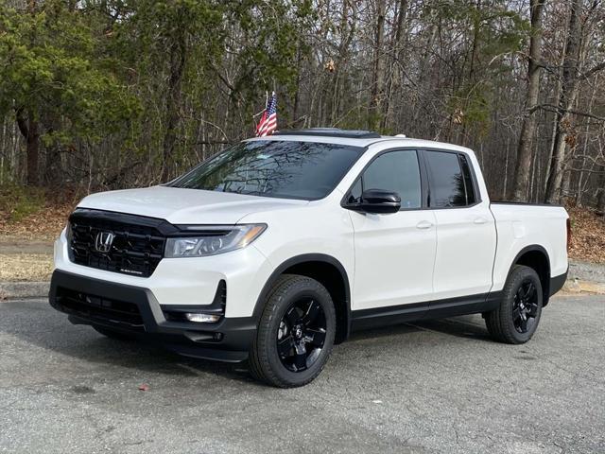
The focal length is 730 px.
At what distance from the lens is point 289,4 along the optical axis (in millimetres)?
16344

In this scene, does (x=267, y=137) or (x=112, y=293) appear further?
(x=267, y=137)

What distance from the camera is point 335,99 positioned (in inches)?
776

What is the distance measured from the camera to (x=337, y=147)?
247 inches

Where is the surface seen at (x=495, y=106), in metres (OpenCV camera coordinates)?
(6.26, -3.91, 23.58)

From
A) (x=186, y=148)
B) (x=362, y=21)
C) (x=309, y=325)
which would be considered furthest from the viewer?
(x=362, y=21)

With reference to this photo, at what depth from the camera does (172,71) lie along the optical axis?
16.7 m

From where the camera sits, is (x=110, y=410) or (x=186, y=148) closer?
(x=110, y=410)

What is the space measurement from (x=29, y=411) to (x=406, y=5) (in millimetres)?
18714

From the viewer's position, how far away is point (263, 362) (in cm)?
510

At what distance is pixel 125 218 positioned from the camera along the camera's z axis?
5.07 m

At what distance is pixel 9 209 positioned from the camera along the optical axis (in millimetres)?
17766

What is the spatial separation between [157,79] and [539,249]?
1133 centimetres

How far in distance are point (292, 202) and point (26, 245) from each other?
30.9ft

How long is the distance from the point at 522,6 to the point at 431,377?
18.7 meters

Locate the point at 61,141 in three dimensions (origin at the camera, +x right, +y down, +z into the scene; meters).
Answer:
(-5.77, -2.05, 17.45)

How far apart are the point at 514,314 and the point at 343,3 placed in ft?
46.9

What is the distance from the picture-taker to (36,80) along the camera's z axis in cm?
1630

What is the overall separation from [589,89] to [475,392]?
71.2 ft

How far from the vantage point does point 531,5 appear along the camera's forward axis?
1961cm

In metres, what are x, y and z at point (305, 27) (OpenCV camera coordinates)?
(0.08, -4.61, 16.86)

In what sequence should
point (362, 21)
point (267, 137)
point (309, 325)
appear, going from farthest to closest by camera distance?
point (362, 21) > point (267, 137) > point (309, 325)

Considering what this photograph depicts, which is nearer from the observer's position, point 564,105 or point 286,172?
point 286,172
